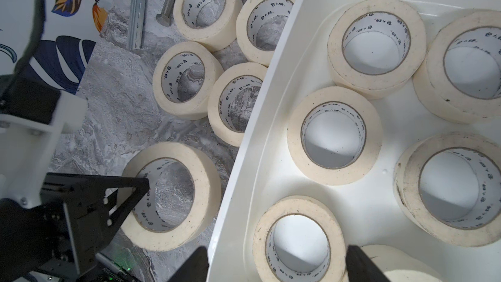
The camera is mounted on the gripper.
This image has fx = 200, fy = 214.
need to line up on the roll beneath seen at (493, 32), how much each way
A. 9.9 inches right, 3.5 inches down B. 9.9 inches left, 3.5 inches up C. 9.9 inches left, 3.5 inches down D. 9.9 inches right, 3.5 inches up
D.
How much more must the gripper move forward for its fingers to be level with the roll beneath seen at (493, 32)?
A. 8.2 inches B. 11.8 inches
A.
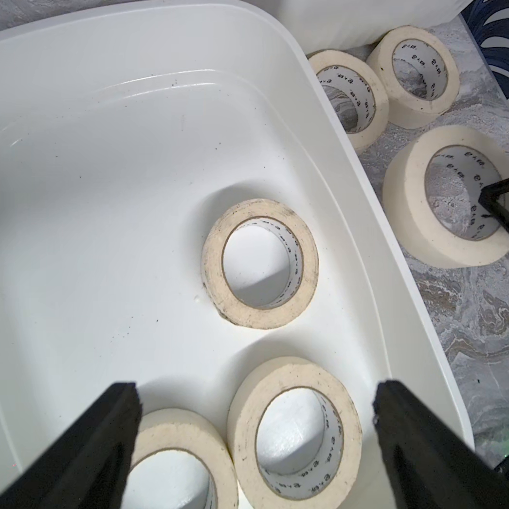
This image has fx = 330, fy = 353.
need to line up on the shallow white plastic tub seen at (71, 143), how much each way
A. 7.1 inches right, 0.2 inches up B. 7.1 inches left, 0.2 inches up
B.
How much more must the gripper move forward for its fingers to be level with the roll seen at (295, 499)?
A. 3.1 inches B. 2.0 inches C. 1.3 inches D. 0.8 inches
A.
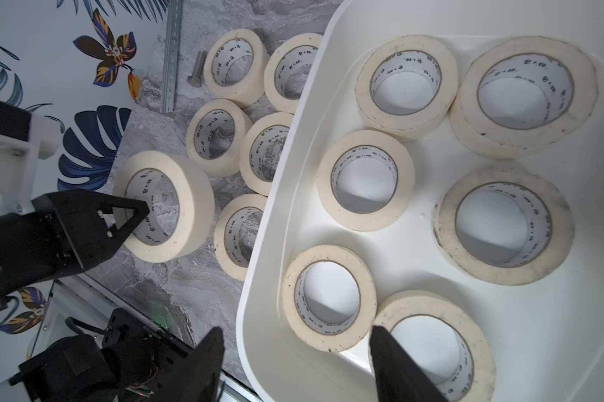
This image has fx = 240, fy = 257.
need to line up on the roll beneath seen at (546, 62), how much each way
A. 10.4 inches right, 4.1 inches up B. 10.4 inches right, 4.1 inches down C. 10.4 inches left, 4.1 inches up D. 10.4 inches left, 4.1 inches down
A.
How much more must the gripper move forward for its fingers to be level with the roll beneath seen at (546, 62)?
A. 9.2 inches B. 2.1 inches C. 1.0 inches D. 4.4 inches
A.
